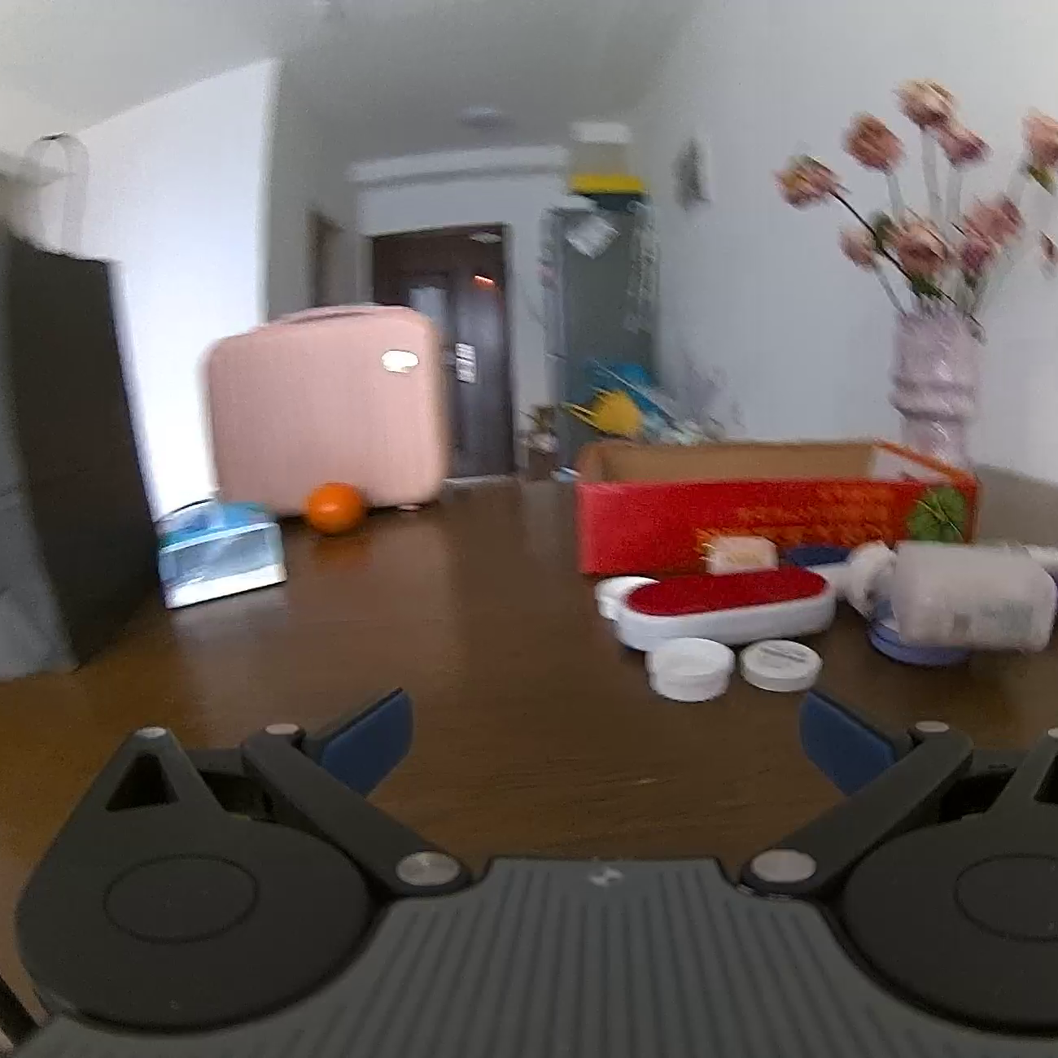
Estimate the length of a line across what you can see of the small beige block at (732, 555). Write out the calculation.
Physical size: about 5.0 cm
Edges: (704, 555), (778, 555)
Size in pixels = 778 - 704 = 74 px
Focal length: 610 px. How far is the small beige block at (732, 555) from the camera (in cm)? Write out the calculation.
Distance = focal length * physical size / size in pixels = 610 * 5.0 / 74 = 41.2 cm
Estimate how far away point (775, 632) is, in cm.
32.8
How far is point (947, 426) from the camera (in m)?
0.76
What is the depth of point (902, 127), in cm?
93.3
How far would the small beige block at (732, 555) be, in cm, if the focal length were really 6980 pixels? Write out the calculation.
Distance = focal length * physical size / size in pixels = 6980 * 5.0 / 74 = 471.6 cm
